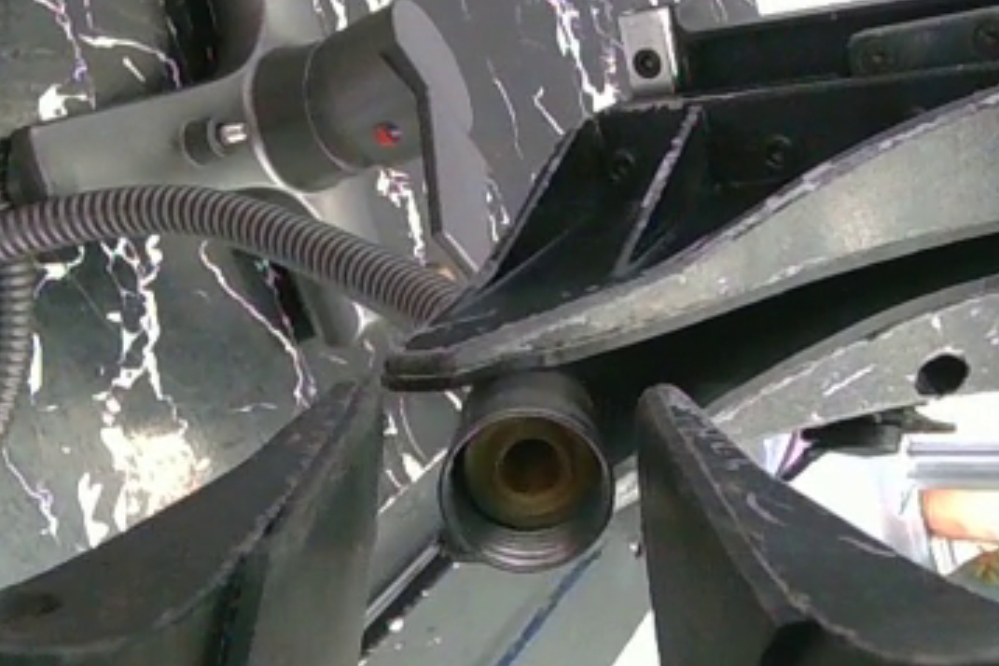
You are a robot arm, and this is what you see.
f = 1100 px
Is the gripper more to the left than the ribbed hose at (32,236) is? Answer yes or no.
No
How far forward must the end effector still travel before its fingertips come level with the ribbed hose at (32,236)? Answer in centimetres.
About 11.8 cm
